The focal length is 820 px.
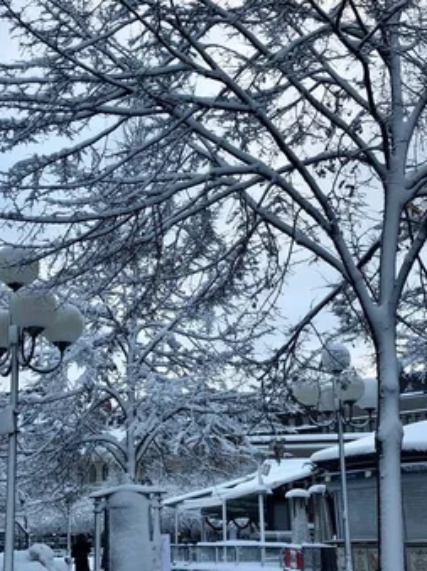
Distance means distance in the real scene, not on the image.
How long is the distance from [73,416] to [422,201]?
1076 cm

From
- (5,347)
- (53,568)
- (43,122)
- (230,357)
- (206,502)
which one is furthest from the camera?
(206,502)

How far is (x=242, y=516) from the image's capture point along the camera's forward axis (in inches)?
2003

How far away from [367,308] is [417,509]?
14.9 metres

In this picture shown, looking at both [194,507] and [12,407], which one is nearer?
[12,407]

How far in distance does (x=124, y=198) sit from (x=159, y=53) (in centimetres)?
192

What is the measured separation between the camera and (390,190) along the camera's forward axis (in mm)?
7581

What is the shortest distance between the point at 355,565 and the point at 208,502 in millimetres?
18867

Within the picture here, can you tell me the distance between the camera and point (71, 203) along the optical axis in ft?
23.6

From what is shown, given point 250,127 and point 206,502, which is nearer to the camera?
point 250,127

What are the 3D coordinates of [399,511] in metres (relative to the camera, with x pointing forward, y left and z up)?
(6.49, -1.49, -1.80)

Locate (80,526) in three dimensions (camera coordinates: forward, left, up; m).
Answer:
(57.11, 9.47, -17.05)

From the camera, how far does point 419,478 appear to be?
2064cm

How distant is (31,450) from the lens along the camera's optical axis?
18.6 meters

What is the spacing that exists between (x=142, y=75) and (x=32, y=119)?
3.95 ft

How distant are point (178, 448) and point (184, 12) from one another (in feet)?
40.3

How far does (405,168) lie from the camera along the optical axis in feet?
27.5

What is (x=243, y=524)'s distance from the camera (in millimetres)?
48456

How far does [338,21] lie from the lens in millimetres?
6604

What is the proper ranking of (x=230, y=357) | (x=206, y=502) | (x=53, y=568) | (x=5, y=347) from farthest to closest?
1. (x=206, y=502)
2. (x=230, y=357)
3. (x=53, y=568)
4. (x=5, y=347)

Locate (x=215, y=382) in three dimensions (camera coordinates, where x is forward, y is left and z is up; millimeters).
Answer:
(18303, -38, -2170)

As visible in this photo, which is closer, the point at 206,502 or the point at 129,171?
the point at 129,171

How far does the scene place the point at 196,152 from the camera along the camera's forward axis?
7976mm
